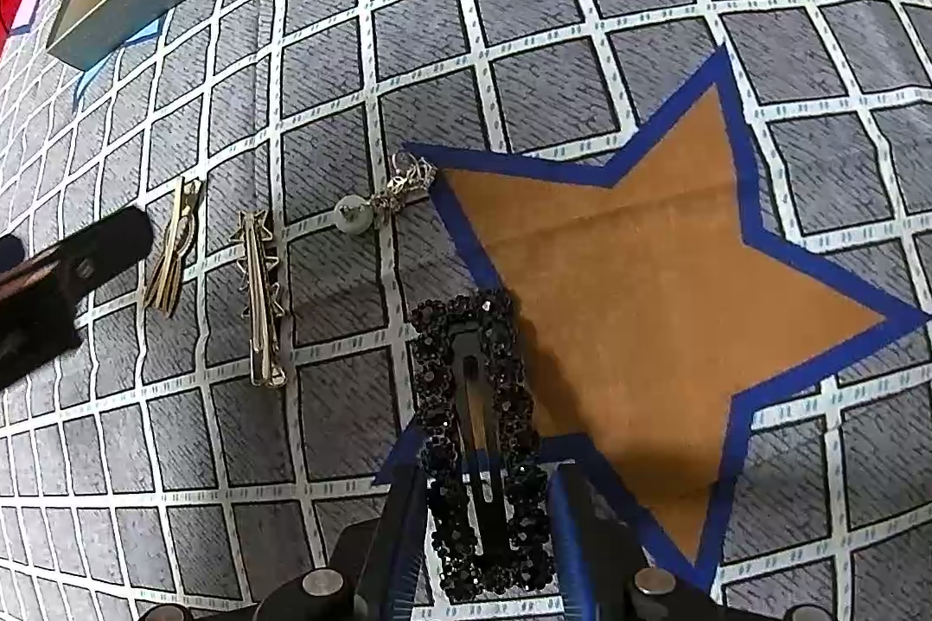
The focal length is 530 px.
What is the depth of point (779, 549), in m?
0.123
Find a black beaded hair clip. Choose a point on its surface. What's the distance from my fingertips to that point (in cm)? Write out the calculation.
Where the fingertips would meet: at (489, 496), depth ≈ 12.9 cm
Black beaded hair clip: at (467, 380), depth ≈ 14.1 cm
Forward = object depth - fingertip depth = 14.1 - 12.9 = 1.2 cm
Right of the fingertips ≈ -0.6 cm
Down from the fingertips ≈ -2.8 cm
Straight-line distance = sqrt(forward^2 + right^2 + down^2) = sqrt(1.2^2 + (-0.6)^2 + (-2.8)^2) = 3.1 cm
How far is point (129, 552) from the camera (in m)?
0.184
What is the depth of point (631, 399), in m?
0.137
